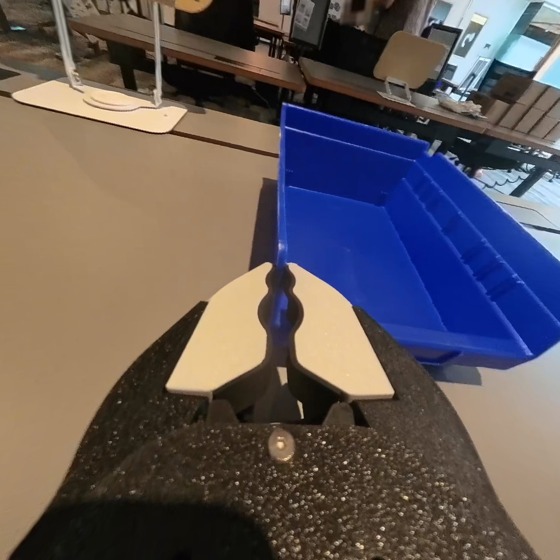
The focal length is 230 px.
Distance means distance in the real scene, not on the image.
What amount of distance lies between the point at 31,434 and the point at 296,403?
15.3 centimetres

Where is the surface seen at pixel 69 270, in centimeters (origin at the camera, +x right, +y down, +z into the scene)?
(-17.5, -0.8, 19.6)

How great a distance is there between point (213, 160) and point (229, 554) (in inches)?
16.58

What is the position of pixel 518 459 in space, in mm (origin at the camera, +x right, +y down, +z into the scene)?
(182, 137, 180)

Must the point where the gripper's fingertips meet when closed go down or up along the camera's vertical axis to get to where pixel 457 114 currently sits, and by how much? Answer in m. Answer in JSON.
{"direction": "up", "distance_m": 1.165}

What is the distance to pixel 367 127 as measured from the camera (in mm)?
313

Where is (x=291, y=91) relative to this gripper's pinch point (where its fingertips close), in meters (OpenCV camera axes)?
(0.080, -1.287, 1.476)

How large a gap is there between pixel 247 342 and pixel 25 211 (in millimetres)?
290

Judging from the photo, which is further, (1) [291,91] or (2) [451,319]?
(1) [291,91]

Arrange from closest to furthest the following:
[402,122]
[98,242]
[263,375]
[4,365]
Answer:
[263,375] < [4,365] < [98,242] < [402,122]

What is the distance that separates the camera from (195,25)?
2112 mm

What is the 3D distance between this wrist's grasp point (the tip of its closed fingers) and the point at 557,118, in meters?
2.895

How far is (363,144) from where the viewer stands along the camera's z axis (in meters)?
0.327

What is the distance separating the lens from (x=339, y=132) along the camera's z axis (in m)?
0.317

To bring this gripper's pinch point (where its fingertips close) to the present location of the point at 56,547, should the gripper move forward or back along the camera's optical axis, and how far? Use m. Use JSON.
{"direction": "back", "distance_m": 0.106}

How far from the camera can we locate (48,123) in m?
0.335

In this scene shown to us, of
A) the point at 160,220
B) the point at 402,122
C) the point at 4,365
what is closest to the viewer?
the point at 4,365

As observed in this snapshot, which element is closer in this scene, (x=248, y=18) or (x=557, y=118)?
(x=557, y=118)

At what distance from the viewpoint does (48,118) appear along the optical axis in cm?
34.3

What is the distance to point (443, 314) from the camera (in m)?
0.250

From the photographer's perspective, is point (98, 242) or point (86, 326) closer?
point (86, 326)

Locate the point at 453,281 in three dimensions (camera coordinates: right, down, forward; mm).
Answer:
(182, 2, 248)

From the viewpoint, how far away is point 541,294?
0.182 metres

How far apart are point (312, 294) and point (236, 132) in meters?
0.486

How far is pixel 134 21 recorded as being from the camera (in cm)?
149.6

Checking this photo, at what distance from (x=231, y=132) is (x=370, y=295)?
41.8 centimetres

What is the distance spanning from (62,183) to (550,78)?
8434mm
